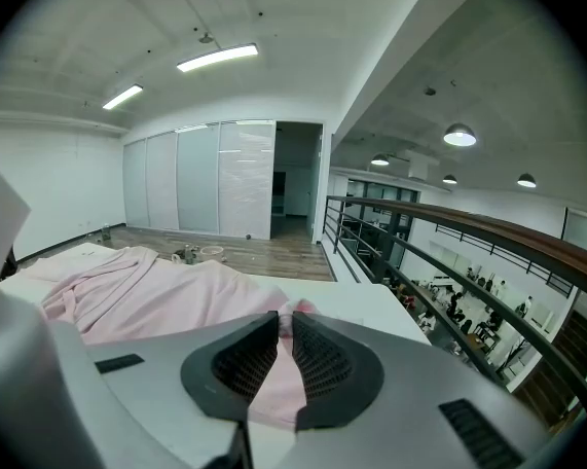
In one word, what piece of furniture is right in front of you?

Table

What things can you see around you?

Pink cloth, white table, railing, ceiling lights, glass panels, doorway, people below

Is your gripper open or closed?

Closed, or nearly so

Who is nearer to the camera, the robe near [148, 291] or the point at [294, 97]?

the robe near [148, 291]

